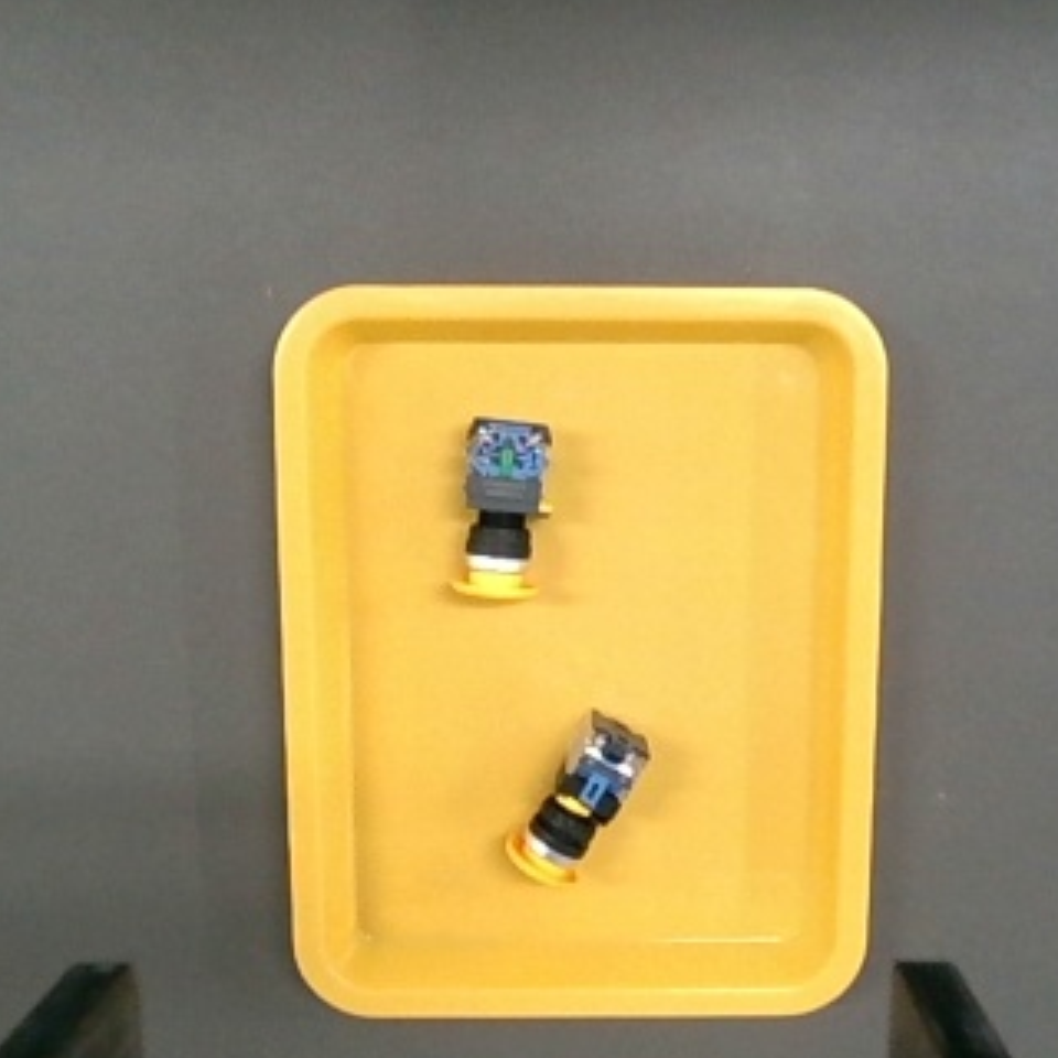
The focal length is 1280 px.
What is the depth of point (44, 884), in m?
0.612
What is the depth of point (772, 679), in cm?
60.1
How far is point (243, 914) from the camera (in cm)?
61.6
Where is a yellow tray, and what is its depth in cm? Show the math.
Pixel: (709, 543)
Endpoints: (580, 289), (580, 1013)
Size in pixels = 1013 − 289 = 724 px
True size ≈ 33.0 cm
Distance from the camera = focal length × true size ÷ size in pixels = 1280 × 33.0 ÷ 724 = 58.3 cm
